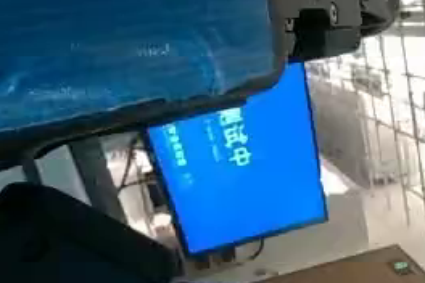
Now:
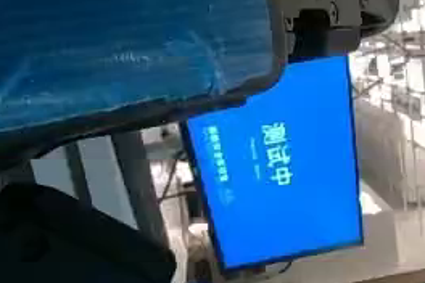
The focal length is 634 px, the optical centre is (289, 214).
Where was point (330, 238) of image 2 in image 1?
[293, 217]
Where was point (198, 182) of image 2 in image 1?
[156, 168]
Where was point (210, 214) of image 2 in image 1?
[171, 200]
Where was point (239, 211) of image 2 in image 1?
[200, 195]
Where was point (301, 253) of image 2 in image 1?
[264, 233]
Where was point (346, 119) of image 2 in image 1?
[303, 98]
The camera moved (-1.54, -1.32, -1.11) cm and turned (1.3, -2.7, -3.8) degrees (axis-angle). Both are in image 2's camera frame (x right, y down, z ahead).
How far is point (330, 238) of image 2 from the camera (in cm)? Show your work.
Match in image 1: (293, 217)
Lens distortion: small
With the camera's turn undone = (293, 217) rotated by (-1.3, 2.7, 3.8) degrees = (322, 233)
Parallax in x = 322 − 330 = -8 px, too small to triangulate
Depth by eye ≈ 148.8 cm
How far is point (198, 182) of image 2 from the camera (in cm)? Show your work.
Match in image 1: (156, 168)
Lens distortion: small
With the camera's turn undone = (156, 168) rotated by (-1.3, 2.7, 3.8) degrees = (190, 175)
Parallax in x = 190 − 198 = -8 px, too small to triangulate
Depth by eye ≈ 135.7 cm
